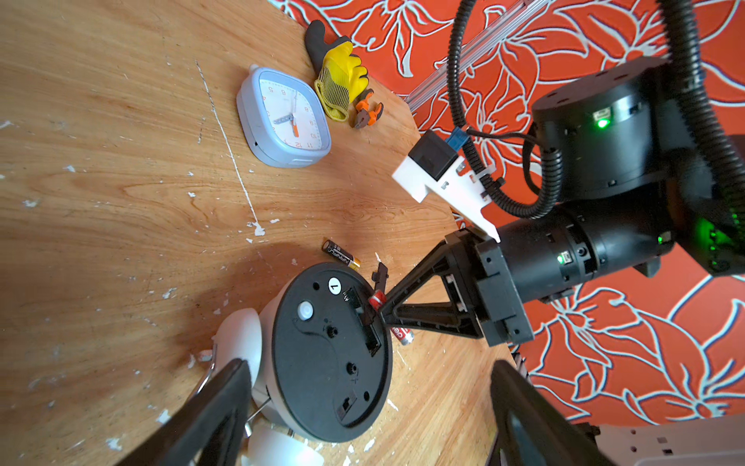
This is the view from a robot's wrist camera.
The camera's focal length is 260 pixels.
In centimetres, how far is the black-and-gold battery from the fingertips along x, y and z, given camera axes x right, y down, z forward? Positive values mean it lies in that axis's positive direction from the fingertips. (-4.9, -2.7, 19.2)
Could you work out the 3D offset from the gripper's fingertips to the alarm clock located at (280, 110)? Three numbers please, in centimetres, along the camera axes: x right, y down, z forward. (-10.0, -16.2, 17.6)
